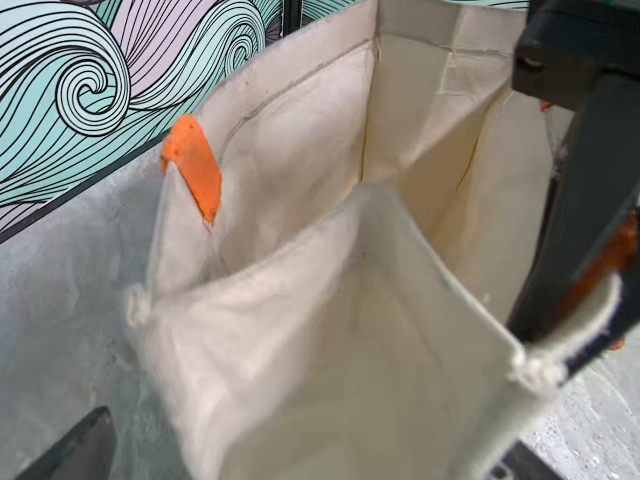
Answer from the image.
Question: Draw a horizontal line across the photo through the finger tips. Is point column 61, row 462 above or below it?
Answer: Below

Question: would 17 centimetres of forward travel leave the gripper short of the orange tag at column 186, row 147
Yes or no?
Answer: No

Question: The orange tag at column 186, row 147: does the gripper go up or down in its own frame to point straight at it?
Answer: Up

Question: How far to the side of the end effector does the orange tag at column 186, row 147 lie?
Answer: 4.1 centimetres left

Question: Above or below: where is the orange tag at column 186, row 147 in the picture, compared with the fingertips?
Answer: Above

